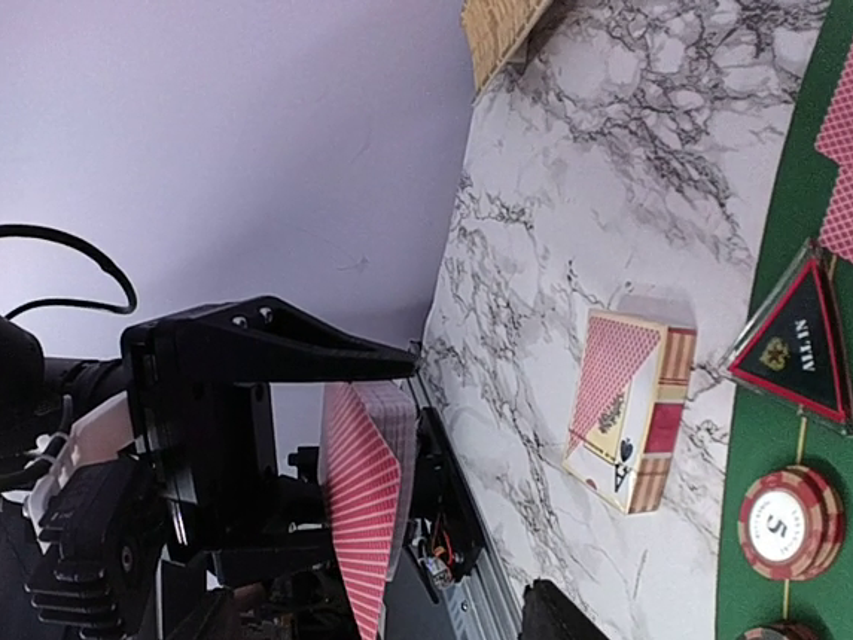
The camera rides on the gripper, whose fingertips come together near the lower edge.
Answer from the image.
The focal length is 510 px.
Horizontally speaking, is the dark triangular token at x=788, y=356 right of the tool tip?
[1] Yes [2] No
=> 1
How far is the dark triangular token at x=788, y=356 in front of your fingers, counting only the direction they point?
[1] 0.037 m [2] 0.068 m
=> 2
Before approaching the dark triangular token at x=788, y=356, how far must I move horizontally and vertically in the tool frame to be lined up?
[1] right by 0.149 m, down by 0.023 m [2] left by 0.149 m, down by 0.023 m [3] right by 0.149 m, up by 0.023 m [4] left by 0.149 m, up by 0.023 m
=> 3
